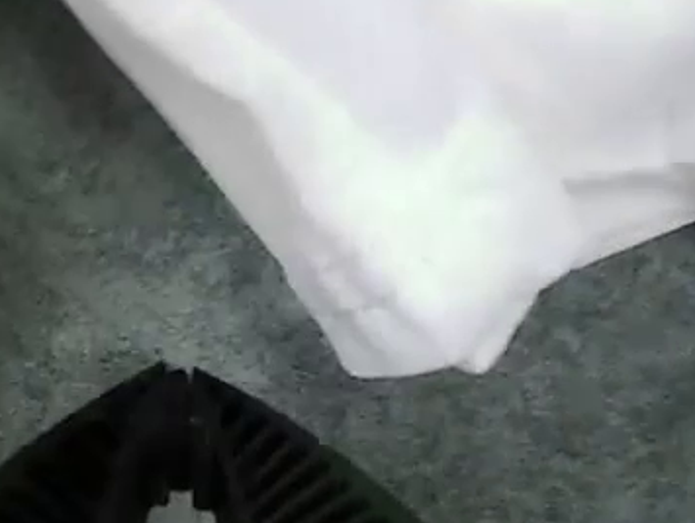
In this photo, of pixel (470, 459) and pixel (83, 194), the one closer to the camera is pixel (83, 194).
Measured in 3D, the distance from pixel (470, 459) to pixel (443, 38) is 86mm.
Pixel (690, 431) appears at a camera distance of 179mm.
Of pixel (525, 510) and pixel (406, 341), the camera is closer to pixel (406, 341).
